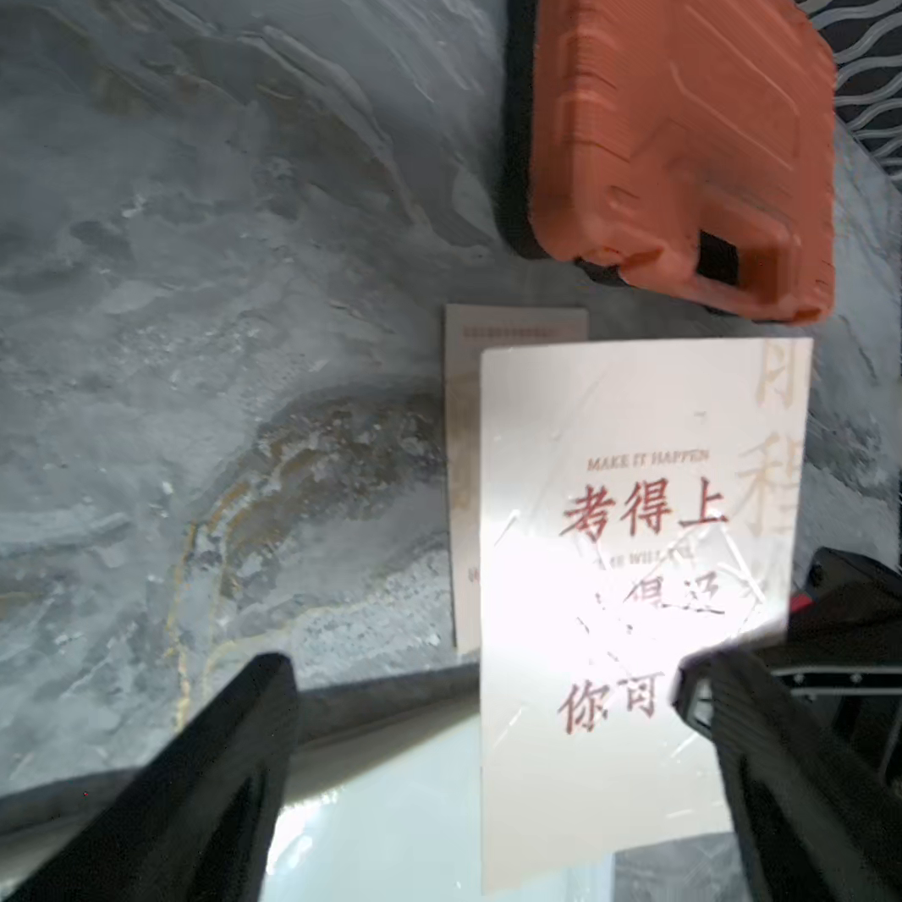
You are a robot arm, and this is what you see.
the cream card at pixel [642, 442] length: 14.7 cm
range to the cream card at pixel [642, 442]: 15.3 cm
